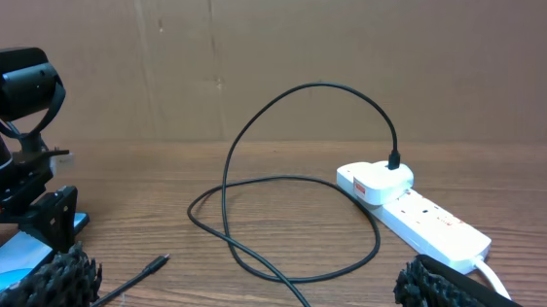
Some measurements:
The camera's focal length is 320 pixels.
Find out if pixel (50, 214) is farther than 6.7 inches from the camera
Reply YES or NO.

YES

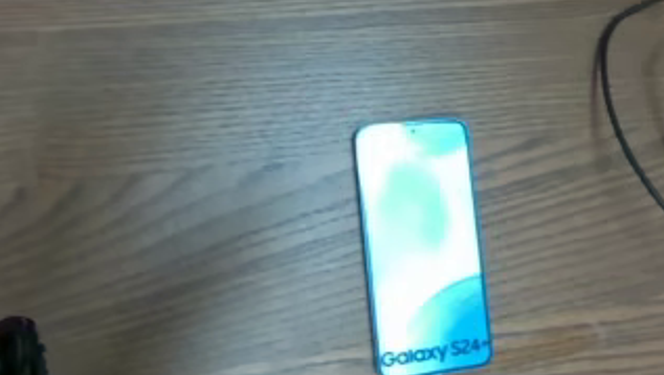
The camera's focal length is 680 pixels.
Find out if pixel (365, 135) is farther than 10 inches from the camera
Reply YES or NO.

YES

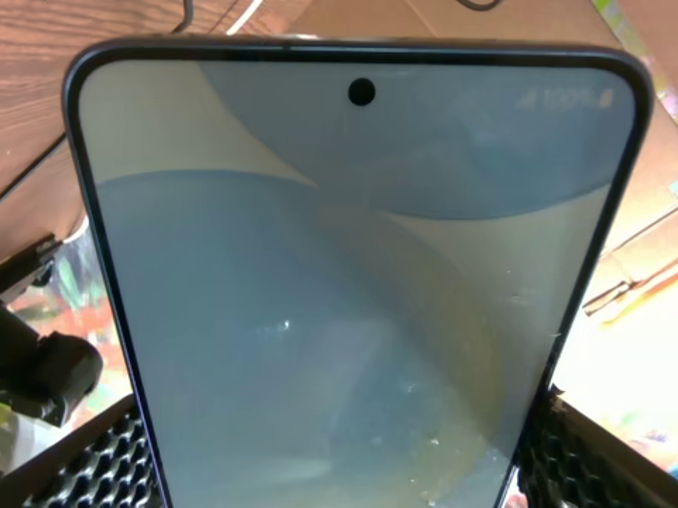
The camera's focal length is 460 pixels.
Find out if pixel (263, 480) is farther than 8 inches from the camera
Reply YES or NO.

NO

